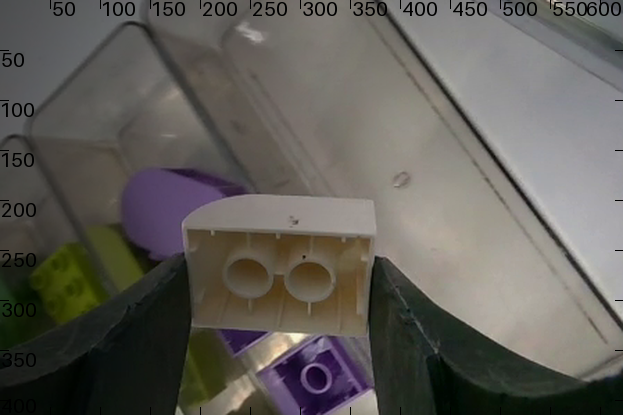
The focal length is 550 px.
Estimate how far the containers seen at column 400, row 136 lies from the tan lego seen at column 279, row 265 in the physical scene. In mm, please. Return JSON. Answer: {"estimate_mm": 125}
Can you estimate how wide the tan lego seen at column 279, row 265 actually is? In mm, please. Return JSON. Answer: {"estimate_mm": 46}
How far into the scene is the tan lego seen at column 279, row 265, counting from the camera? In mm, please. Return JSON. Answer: {"estimate_mm": 138}
